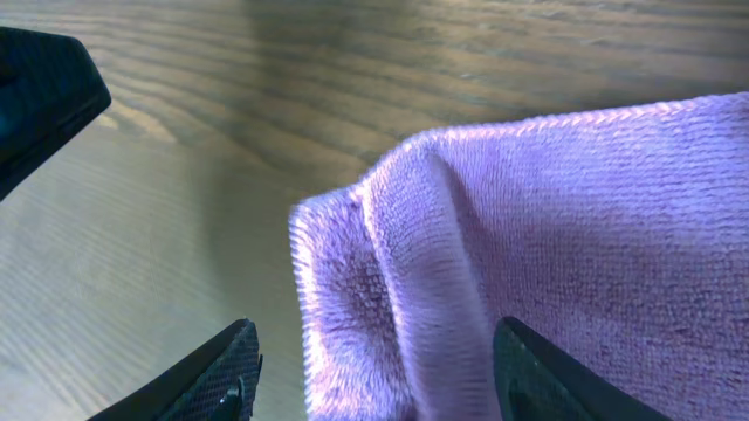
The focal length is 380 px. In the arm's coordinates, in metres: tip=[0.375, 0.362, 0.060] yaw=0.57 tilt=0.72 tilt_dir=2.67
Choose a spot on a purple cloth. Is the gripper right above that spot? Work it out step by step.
Purple cloth: at (557, 221)
Going straight down, the gripper lands at: (438, 320)
Offset right in the image ≈ 0.046 m
Offset up in the image ≈ 0.037 m
Image right, in the arm's axes = (cos(yaw), sin(yaw)) = (cos(0.57), sin(0.57)) = (0.842, 0.540)
Image up, in the arm's axes = (-sin(yaw), cos(yaw)) = (-0.540, 0.842)
Move = offset right · image right + offset up · image up = 0.046 · (0.842, 0.540) + 0.037 · (-0.540, 0.842) = (0.019, 0.056) m
Goal = tip + move = (0.375, 0.362) + (0.019, 0.056) = (0.394, 0.418) m
Distance to move = √(0.019² + 0.056²) = 0.059 m
Lined up (within 0.02 m)? 0.059 ≥ 0.02, so no
